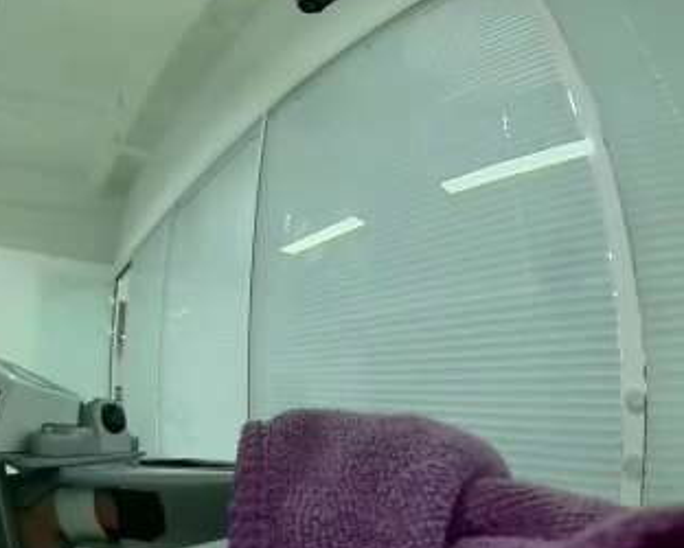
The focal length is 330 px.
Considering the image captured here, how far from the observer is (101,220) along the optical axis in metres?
3.630

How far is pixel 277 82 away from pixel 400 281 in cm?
126.6

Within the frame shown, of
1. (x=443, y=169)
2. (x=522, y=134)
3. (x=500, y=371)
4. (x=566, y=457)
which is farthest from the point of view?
(x=443, y=169)

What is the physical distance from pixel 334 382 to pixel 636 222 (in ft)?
2.553

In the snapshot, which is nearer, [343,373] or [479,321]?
[479,321]

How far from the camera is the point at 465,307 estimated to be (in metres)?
0.654

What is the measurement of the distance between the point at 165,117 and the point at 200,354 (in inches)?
97.19

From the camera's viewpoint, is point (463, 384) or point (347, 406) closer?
point (463, 384)

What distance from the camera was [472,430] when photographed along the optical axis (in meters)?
0.571

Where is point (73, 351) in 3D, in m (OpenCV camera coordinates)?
(-2.951, 0.682, 3.031)

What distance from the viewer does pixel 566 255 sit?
0.540 metres

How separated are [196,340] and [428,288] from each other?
1251mm

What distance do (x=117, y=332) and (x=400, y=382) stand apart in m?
3.703

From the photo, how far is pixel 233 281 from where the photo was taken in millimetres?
1372

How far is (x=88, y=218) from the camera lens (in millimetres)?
3523

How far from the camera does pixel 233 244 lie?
4.752 ft

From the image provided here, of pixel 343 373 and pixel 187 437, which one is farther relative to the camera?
pixel 187 437

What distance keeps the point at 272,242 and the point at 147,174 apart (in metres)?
2.640

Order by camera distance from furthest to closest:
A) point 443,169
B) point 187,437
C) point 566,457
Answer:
point 187,437 → point 443,169 → point 566,457

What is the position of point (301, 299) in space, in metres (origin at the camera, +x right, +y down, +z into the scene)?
(-0.127, 0.076, 1.032)

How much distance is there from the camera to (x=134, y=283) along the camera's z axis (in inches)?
107.11

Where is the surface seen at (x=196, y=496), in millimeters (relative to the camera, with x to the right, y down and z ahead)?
(-57, 80, 100)

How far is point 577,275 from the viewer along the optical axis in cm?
51.7
